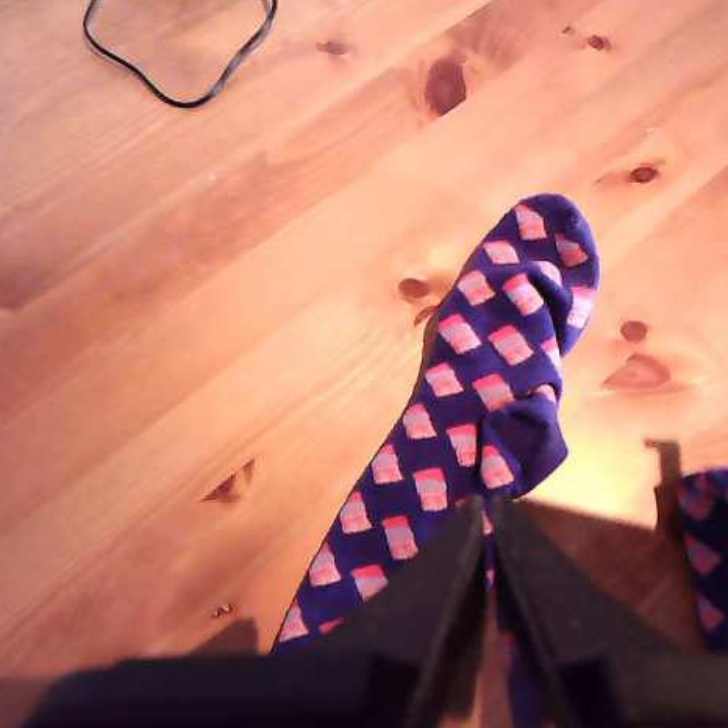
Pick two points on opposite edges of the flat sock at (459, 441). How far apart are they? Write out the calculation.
Physical span ≈ 7.9 cm
Edge pixels: (402, 413), (541, 481)
Span in pixels = √((541 - 402)² + (481 - 413)²) = 155 px
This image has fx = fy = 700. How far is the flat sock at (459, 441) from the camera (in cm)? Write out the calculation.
Depth = focal length × physical span / span in pixels = 700 × 7.9 / 155 = 35.7 cm
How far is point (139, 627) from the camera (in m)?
0.33
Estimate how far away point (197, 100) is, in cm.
42.2
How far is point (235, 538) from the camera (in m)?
0.35
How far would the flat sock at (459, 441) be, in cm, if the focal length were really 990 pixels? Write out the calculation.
Depth = focal length × physical span / span in pixels = 990 × 7.9 / 155 = 50.5 cm
